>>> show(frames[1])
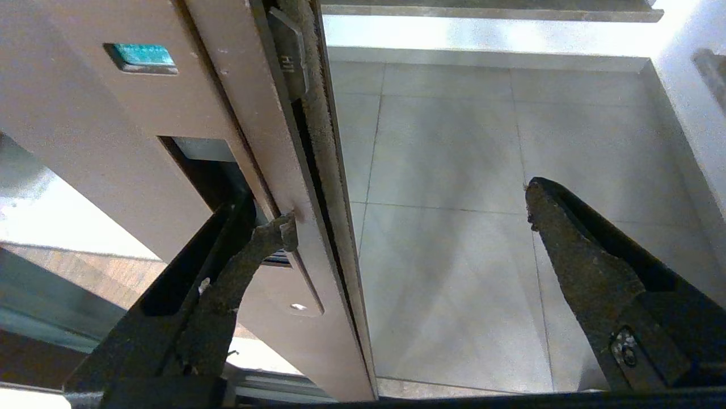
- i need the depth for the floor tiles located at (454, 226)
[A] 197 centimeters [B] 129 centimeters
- B
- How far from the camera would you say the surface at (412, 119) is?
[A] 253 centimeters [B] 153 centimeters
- B
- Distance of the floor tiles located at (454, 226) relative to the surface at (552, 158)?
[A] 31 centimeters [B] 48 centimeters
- B
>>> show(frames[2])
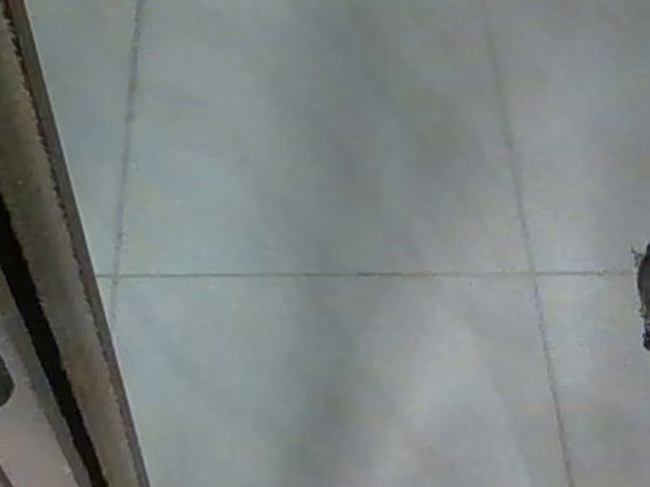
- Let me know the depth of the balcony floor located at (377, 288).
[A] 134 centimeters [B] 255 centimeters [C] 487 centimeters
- A
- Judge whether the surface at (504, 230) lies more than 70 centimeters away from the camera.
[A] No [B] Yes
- B
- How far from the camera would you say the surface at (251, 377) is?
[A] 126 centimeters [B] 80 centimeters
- A
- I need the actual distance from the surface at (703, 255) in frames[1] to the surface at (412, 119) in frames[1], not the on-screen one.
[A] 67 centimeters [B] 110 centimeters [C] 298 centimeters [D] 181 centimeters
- B
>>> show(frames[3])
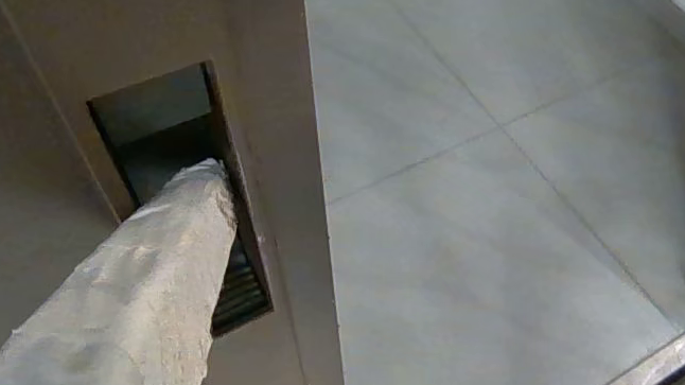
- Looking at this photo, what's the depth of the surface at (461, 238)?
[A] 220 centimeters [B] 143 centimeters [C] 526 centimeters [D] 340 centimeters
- B
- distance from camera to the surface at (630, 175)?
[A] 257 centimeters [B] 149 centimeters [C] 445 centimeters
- B
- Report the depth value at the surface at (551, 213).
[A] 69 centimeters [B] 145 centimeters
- B
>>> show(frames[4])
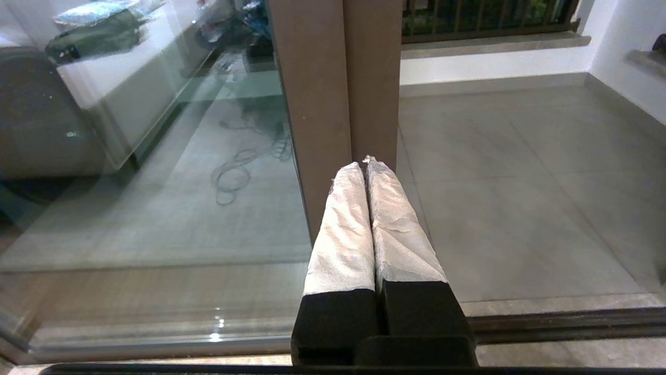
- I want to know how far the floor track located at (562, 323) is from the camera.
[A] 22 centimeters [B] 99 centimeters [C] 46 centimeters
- B
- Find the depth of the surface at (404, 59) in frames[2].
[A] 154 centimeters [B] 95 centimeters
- A
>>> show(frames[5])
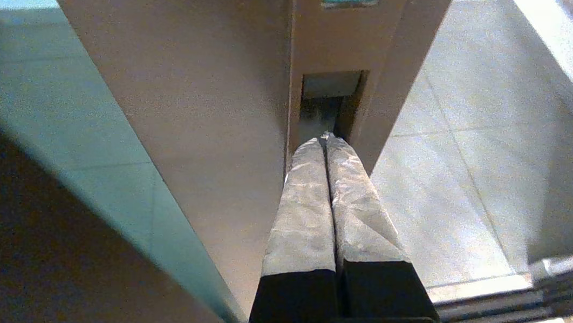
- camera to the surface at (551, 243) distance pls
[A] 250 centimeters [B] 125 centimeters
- B
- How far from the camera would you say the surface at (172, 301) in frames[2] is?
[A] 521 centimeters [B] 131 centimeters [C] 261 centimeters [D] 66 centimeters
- B
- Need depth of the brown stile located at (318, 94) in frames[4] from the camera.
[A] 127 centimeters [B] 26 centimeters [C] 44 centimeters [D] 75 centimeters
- C
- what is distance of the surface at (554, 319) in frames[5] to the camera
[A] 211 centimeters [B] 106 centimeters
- B
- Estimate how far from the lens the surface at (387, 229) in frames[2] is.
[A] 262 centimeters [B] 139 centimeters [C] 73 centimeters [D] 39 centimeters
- B
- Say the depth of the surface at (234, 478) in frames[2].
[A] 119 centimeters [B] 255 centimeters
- A
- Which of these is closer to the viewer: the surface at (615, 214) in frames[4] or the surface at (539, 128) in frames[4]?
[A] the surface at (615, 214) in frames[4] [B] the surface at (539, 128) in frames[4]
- A
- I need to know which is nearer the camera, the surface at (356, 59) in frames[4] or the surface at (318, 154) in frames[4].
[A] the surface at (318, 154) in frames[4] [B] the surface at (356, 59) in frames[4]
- B
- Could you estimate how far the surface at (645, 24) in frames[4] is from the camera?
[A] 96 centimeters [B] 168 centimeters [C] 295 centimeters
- B
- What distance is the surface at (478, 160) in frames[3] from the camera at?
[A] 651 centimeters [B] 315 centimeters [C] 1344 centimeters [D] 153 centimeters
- D
